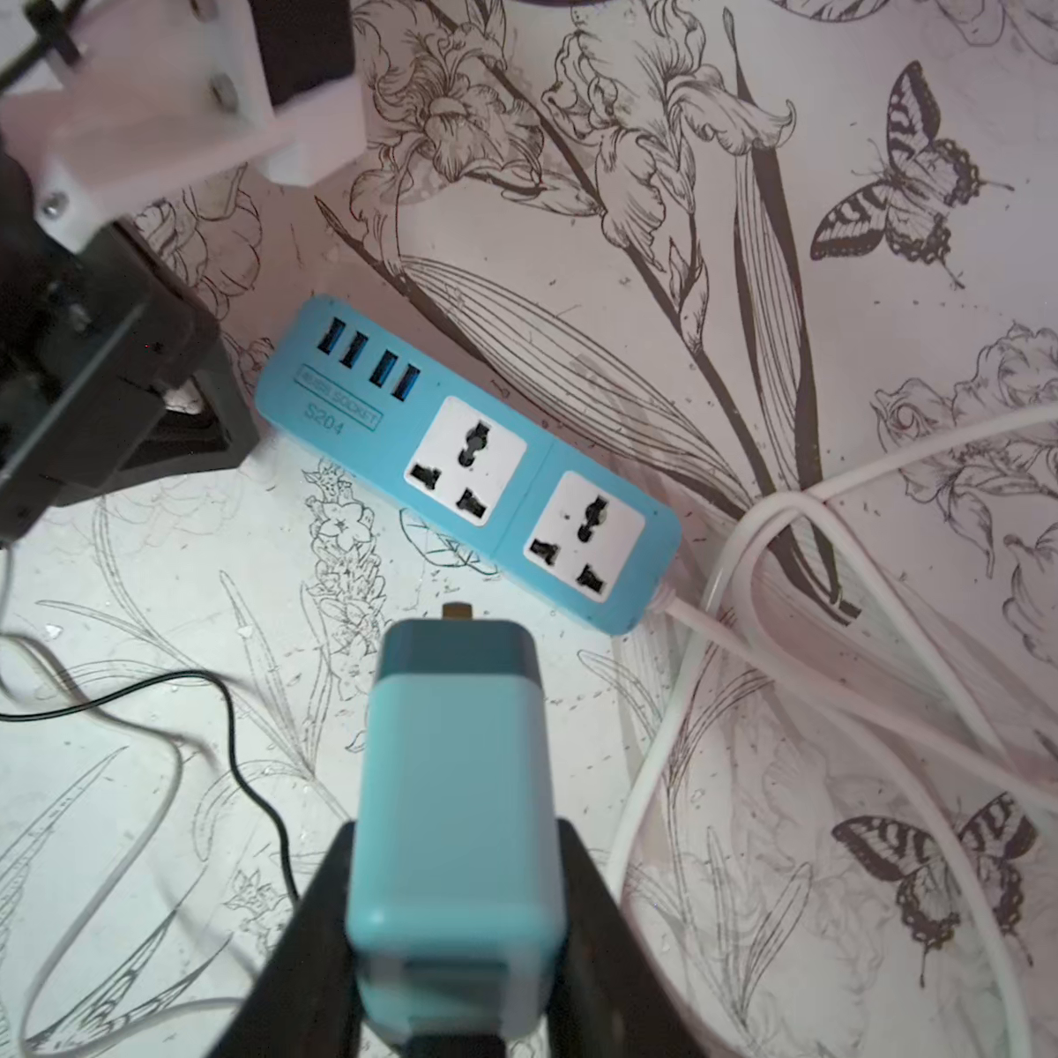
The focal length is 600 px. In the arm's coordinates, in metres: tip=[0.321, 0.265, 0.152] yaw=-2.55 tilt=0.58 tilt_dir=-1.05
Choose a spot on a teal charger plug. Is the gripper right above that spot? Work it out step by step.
Teal charger plug: pixel (454, 901)
Going straight down, the gripper lands at: (457, 858)
Gap right in the picture ~ -0.001 m
Gap up in the picture ~ 0.007 m (measured parallel to the ground, though from here the point appears below the landing spot)
Picture right, in the arm's axes = (cos(yaw), sin(yaw)) = (cos(-2.55), sin(-2.55)) = (-0.830, -0.558)
Picture up, in the arm's axes = (-sin(yaw), cos(yaw)) = (0.558, -0.830)
Move = gap right * picture right + gap up * picture up = -0.001 * (-0.830, -0.558) + 0.007 * (0.558, -0.830) = (0.005, -0.005) m
Goal = tip + move = (0.321, 0.265) + (0.005, -0.005) = (0.326, 0.260) m
Length of the move = sqrt(0.005**2 + (-0.005)**2) = 0.007 m
Lined up (within 0.02 m)? 0.007 < 0.02, so yes
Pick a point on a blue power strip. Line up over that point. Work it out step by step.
Blue power strip: pixel (354, 391)
Going straight down, the gripper lands at: (457, 858)
Gap right in the picture ~ -0.032 m
Gap up in the picture ~ 0.106 m
Picture right, in the arm's axes = (cos(yaw), sin(yaw)) = (cos(-2.55), sin(-2.55)) = (-0.830, -0.558)
Picture up, in the arm's axes = (-sin(yaw), cos(yaw)) = (0.558, -0.830)
Move = gap right * picture right + gap up * picture up = -0.032 * (-0.830, -0.558) + 0.106 * (0.558, -0.830) = (0.086, -0.070) m
Goal = tip + move = (0.321, 0.265) + (0.086, -0.070) = (0.407, 0.195) m
Length of the move = sqrt(0.086**2 + (-0.070)**2) = 0.111 m
Already lined up (within 0.02 m)? 0.111 >= 0.02, so no
